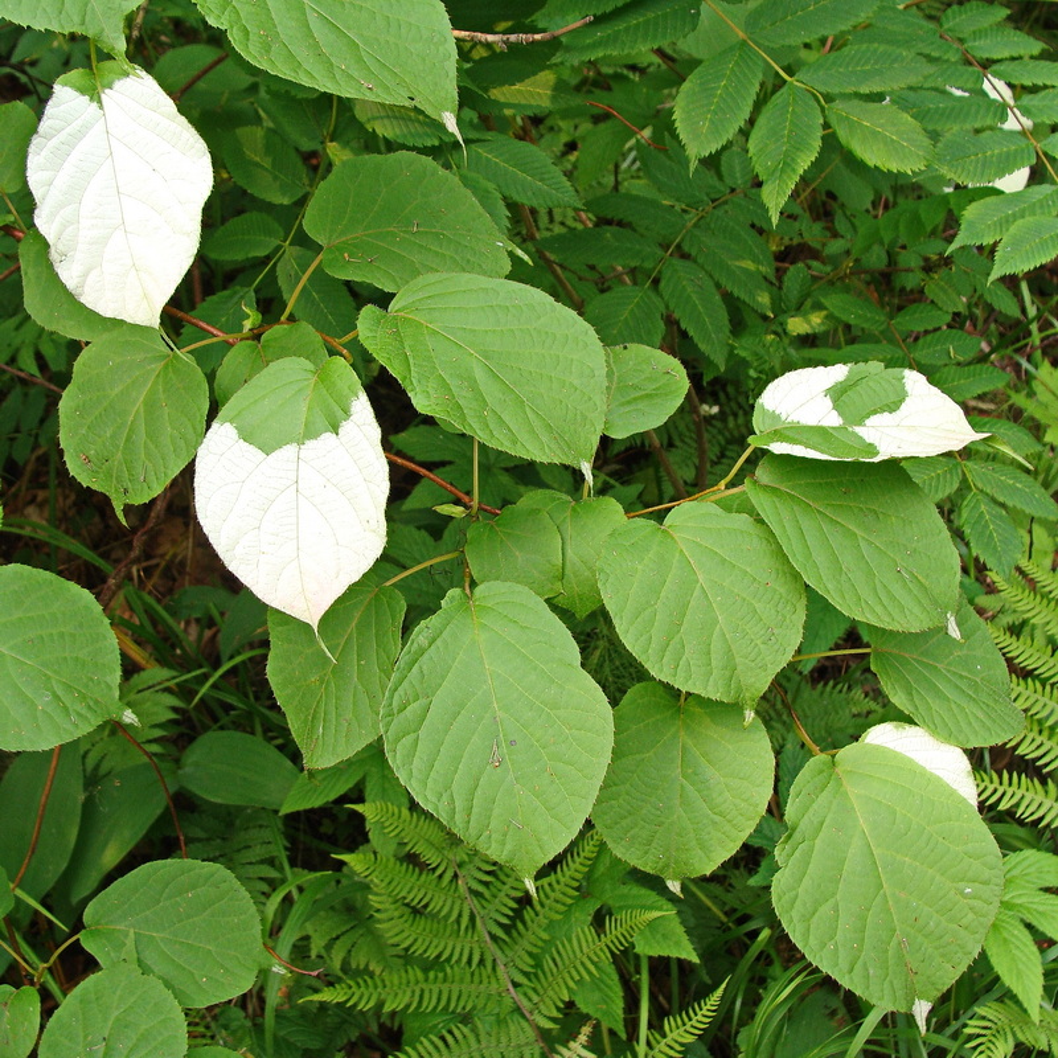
the branch at (519, 36) aperture needed: 4 mm
the small green leaflet at (499, 724) span across: 76 mm
width across the twig at (39, 817): 3 mm
the branch at (519, 36) depth from viewpoint: 483 mm
camera-nearest of the white-tipped leaf at (295, 484) and the twig at (39, 817): The white-tipped leaf
breadth of the white-tipped leaf at (295, 484): 62 mm
the small green leaflet at (499, 724) depth (from camera): 404 mm
